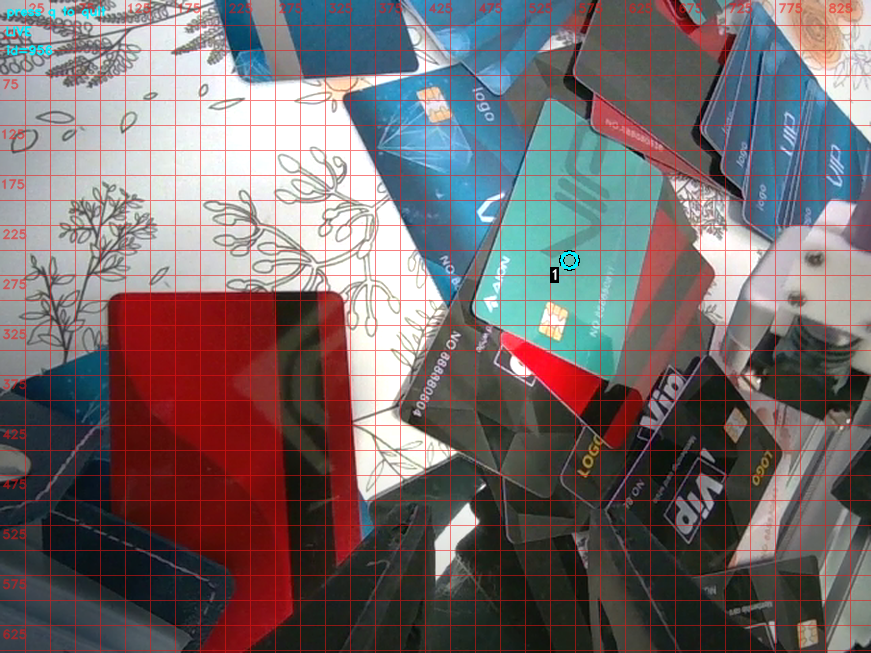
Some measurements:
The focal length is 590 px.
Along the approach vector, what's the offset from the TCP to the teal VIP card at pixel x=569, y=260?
I'd say 11.4 centimetres.
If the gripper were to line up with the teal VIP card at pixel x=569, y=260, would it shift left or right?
Pretty sure it's right.
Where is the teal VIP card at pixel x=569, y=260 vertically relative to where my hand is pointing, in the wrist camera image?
0.8 centimetres up in the tool frame.
